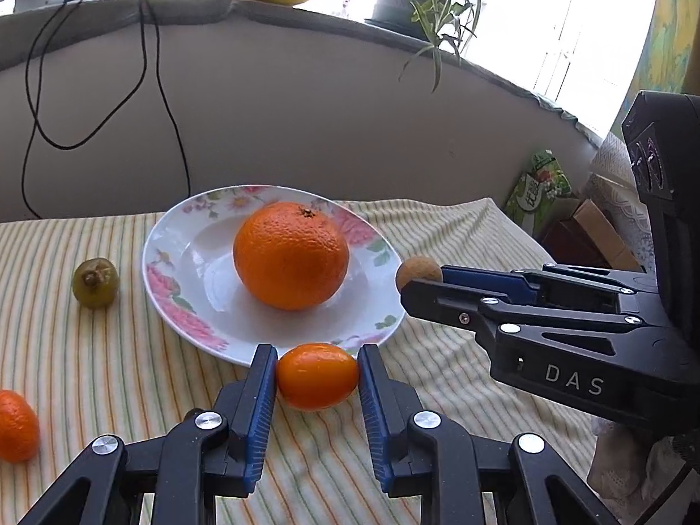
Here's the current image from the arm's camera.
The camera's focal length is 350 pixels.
Prompt: Which should you avoid if you want the smaller object, the big orange seen at (291, 255) or the green fruit seen at (96, 280)?
1) the big orange
2) the green fruit
Response: 1

Prompt: In a copy of this image mirrored left-to-right, is the big orange seen at (291, 255) to the left or right of the green fruit seen at (96, 280)?
1) left
2) right
Response: 1

Prompt: Would moving the gripper rightward in the image take it from the big orange seen at (291, 255) toward the green fruit seen at (96, 280)?
1) yes
2) no
Response: 2

